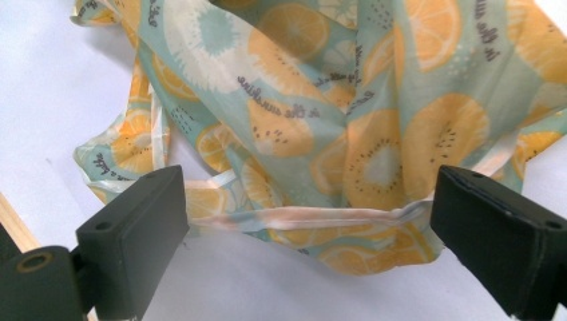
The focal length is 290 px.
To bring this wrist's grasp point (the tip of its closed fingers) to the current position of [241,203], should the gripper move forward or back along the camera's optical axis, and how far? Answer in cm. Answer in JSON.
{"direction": "forward", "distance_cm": 5.2}

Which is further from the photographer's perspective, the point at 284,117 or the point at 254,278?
the point at 254,278

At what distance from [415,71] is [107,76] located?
0.214 metres

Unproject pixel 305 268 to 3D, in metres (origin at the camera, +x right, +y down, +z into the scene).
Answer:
(0.014, 0.065, 0.175)

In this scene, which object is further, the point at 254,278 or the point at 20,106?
the point at 20,106

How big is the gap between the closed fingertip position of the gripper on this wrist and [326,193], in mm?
21

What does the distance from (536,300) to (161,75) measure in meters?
0.161

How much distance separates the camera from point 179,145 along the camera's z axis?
19.9 cm

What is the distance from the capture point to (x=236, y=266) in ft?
0.584

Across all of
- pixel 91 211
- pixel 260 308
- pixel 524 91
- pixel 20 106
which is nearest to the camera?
pixel 524 91

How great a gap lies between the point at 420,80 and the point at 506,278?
7.0 centimetres

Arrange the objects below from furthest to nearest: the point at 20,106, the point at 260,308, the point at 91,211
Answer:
the point at 20,106
the point at 91,211
the point at 260,308

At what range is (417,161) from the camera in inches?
4.43

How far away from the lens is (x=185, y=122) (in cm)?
16.1

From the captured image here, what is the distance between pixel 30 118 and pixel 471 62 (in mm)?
279

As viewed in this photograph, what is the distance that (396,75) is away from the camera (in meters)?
0.111

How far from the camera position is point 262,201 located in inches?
5.15

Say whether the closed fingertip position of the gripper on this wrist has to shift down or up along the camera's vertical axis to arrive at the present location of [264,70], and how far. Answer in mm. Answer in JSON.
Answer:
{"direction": "up", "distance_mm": 42}

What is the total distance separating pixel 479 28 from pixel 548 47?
26 millimetres

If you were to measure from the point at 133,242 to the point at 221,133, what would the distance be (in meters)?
0.091

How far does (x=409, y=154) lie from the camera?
0.369 ft

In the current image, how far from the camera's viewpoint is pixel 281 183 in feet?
0.412

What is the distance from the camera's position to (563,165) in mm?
183

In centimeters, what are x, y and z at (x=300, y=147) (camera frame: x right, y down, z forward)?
(0.7, -0.5, 11.6)

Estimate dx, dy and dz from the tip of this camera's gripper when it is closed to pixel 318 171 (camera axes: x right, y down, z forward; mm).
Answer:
(6, -2, 11)

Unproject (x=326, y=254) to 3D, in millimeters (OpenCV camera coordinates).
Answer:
(20, 44, 134)
